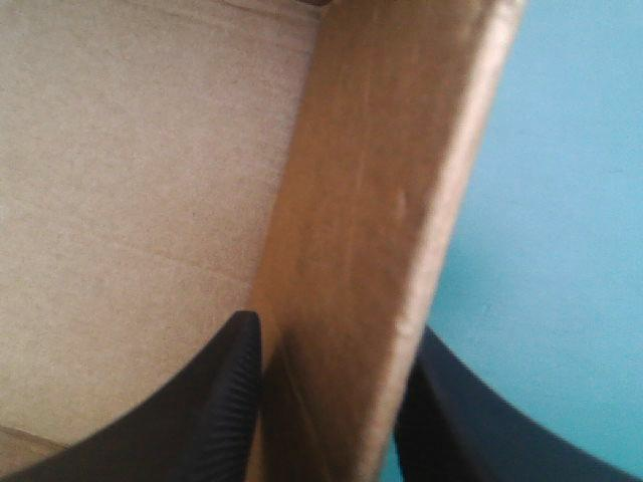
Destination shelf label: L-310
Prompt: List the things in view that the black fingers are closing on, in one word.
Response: Box

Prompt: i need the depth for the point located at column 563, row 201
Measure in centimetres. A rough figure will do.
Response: 16 centimetres

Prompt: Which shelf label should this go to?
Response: It should go to the shelf labelled L-310.

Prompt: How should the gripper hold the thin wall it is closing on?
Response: Grip it gently across its thickness so that the wall doesn't bend or crush.

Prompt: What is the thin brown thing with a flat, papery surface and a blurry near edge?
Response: It looks like the side wall of an open cardboard box.

